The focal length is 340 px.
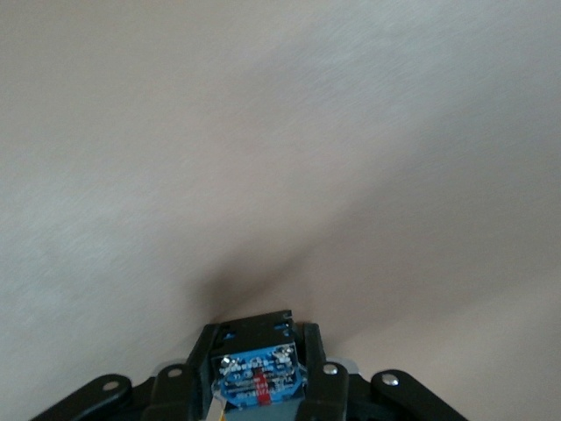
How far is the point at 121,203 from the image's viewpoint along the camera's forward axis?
0.464ft

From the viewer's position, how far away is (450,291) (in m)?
0.160

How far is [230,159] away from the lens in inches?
5.62

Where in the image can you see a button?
(259, 374)

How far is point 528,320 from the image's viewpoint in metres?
0.167

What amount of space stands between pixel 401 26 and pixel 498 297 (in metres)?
0.133

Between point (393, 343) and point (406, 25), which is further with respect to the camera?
point (393, 343)

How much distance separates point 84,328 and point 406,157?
160 mm

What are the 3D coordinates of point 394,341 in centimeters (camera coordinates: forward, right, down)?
(16.2, 5.3, 6.1)

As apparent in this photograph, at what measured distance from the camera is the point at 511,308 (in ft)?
0.540

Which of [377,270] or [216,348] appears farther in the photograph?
[377,270]

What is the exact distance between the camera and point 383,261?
155mm

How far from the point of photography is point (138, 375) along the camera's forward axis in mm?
153

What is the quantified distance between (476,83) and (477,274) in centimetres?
8.7

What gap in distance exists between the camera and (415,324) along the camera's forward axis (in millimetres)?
161

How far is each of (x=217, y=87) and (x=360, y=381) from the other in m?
0.124

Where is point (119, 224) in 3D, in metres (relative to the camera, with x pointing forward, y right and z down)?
(0.143, -0.069, 0.004)

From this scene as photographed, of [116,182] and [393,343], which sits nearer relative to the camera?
[116,182]
